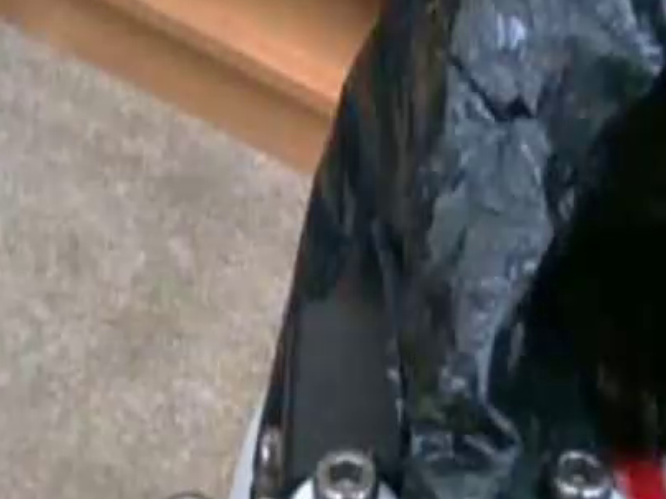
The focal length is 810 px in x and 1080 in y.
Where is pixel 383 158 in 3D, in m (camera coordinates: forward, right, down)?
(0.130, 0.008, -0.011)

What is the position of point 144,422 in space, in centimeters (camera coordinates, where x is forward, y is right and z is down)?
(49.5, -11.5, 8.0)

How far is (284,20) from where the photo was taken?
682mm

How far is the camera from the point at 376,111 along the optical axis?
0.14m

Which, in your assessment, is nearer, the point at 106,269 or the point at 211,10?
the point at 106,269

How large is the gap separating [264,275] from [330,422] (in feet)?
1.64

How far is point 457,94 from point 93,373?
436 millimetres

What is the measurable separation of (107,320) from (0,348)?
0.220 ft

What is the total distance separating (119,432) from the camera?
0.49 m

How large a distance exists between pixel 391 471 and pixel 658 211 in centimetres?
15.7

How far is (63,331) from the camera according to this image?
20.26 inches

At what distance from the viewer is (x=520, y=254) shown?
10.3cm

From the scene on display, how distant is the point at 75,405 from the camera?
487 mm

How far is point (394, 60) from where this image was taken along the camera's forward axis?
0.13m

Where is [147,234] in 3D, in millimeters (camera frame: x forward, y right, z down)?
(585, -132, -8)

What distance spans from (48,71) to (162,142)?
10.1cm

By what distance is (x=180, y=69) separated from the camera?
2.160 feet

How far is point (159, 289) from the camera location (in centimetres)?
56.0

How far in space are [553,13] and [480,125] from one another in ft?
0.06

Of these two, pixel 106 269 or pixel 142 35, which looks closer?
pixel 106 269
